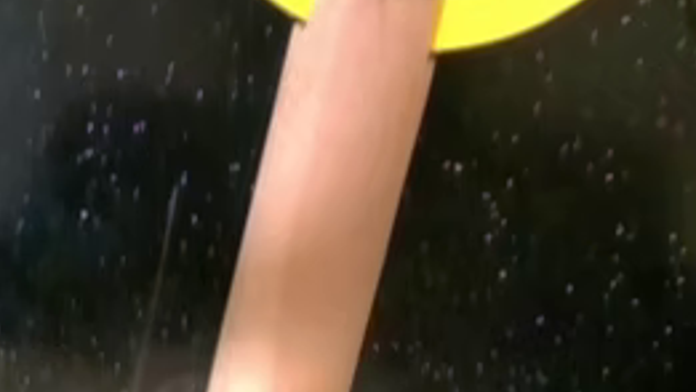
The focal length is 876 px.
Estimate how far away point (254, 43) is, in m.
0.097
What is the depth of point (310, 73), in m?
0.083
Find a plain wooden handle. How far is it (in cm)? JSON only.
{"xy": [300, 251], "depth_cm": 8.5}
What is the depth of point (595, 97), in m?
0.094
